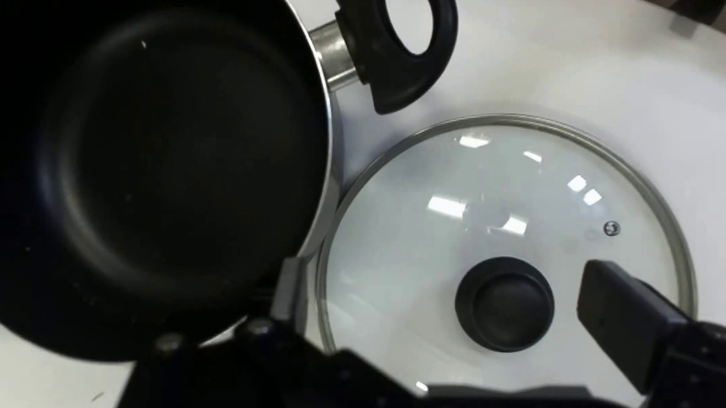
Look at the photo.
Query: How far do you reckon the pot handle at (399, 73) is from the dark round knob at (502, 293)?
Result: That's roughly 14.7 centimeters.
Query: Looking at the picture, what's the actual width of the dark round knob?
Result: roughly 5.8 centimeters
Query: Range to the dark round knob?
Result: That's 30.6 centimeters.
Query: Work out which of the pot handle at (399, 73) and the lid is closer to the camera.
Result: The pot handle is in front.
